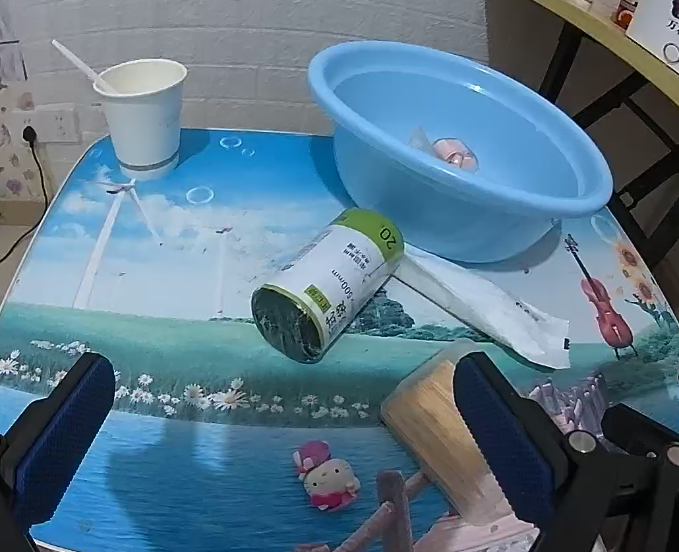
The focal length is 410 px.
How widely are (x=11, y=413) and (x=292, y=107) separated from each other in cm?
72.8

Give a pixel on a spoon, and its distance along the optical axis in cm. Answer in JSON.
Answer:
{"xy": [77, 61], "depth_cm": 21.7}

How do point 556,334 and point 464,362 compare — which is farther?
point 556,334

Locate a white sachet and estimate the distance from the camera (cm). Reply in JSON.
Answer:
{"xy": [483, 306], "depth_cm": 25.5}

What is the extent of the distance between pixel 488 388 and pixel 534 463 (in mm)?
27

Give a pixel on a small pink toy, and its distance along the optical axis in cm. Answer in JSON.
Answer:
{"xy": [328, 477], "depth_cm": 16.7}

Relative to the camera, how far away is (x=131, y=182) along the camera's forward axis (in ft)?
0.952

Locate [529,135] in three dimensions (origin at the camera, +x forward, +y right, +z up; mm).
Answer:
(353, 192, 132)

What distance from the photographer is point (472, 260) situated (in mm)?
289

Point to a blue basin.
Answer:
(457,161)

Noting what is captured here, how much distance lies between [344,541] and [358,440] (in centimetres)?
5.5

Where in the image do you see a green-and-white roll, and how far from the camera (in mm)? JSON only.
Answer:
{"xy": [328, 283], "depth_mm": 201}

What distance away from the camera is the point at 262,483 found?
0.573 feet

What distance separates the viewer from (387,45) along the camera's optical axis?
34.4cm

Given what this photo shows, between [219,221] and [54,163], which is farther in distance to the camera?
[54,163]

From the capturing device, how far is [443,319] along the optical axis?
0.861 feet

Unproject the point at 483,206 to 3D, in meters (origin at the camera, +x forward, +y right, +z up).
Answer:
(0.225, 0.085, 0.039)

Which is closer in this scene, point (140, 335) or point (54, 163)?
point (140, 335)

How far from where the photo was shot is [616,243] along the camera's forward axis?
378 millimetres

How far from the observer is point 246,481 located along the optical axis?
0.570 ft

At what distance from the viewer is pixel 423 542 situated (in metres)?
0.168
